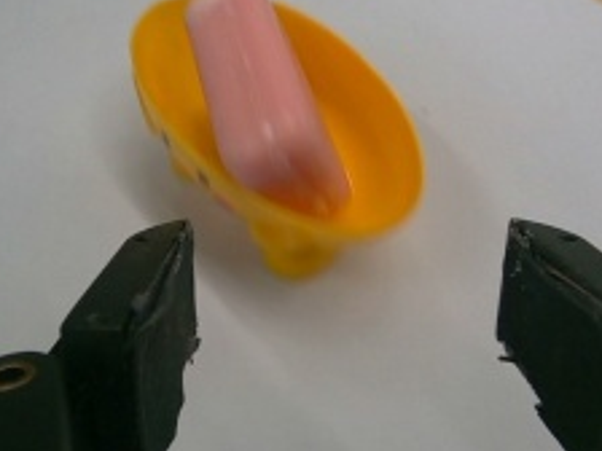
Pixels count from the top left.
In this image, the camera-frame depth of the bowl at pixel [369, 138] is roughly 24.0 cm.
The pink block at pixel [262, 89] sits 18.6 cm from the camera.
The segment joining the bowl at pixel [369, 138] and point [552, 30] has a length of 13.3 cm.
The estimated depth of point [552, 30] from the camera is 29.9 cm.
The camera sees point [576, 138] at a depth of 26.2 cm.
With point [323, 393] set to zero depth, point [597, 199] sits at 4.3 cm.
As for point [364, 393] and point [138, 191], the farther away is point [138, 191].
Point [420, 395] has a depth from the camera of 20.1 cm.
